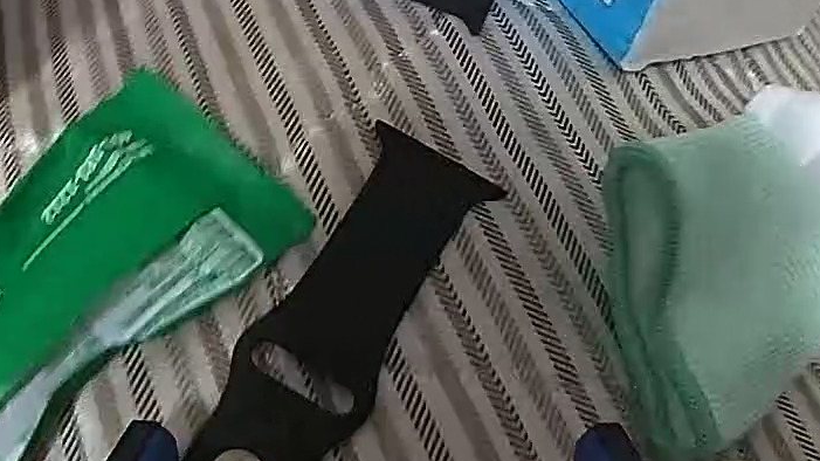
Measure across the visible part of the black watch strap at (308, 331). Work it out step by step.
Actual size ≈ 2.5 cm
Opposite edges: (270, 308), (379, 374)
Apparent size = √((379 − 270)² + (374 − 308)²) = 127 px
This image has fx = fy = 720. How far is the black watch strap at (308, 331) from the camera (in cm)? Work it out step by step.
Distance = focal length × actual size / apparent size = 720 × 2.5 / 127 = 14.2 cm
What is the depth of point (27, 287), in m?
0.130
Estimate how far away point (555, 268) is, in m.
0.153
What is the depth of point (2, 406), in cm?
12.1
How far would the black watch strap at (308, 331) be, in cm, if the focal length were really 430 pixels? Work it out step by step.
Distance = focal length × actual size / apparent size = 430 × 2.5 / 127 = 8.5 cm
